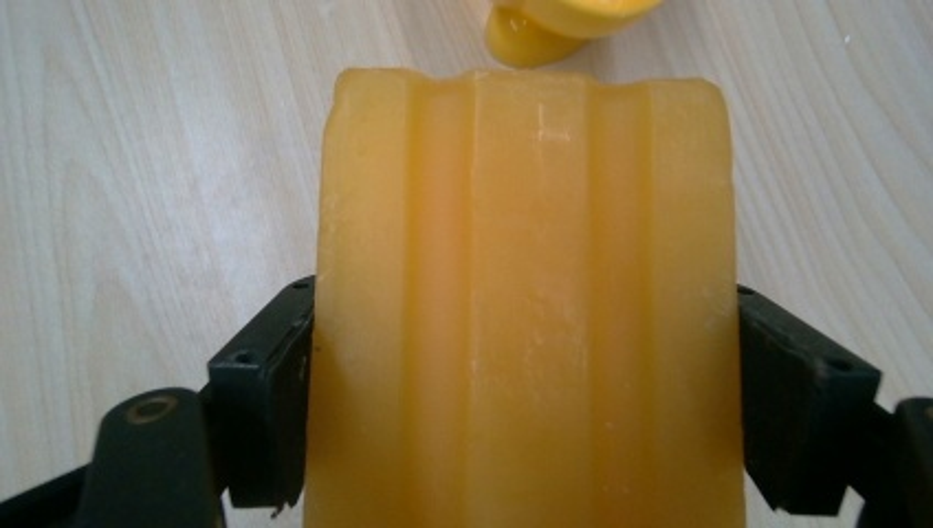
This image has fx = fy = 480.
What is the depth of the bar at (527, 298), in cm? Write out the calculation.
Actual size ~ 6.6 cm
Opposite edges: (315, 298), (736, 298)
Size in the image = 736 - 315 = 421 px
Depth = focal length * actual size / size in the image = 480 * 6.6 / 421 = 7.5 cm
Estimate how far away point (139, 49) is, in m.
0.174
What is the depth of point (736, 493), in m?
0.074
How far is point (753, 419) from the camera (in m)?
0.073
